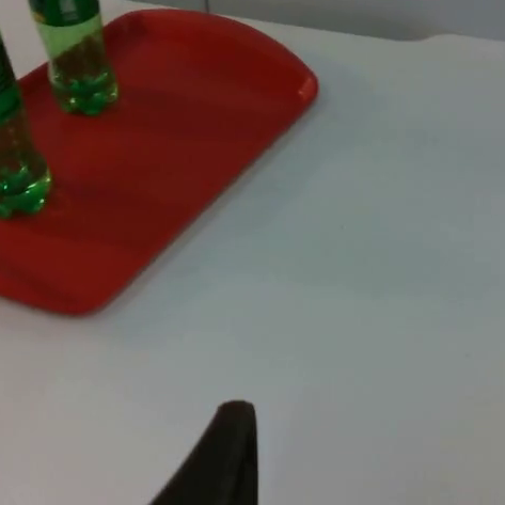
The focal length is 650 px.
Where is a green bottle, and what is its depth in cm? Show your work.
Location: (66, 16)
Endpoints: (49, 56), (103, 44)
Span in pixels = sqrt((103 - 49)^2 + (56 - 44)^2) = 55 px
Physical span: about 4.9 cm
Distance = focal length * physical span / span in pixels = 650 * 4.9 / 55 = 57.9 cm
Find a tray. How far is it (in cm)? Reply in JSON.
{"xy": [214, 91], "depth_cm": 65.5}
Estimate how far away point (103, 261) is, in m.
0.51
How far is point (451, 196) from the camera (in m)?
0.56
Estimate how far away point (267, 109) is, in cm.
63.4
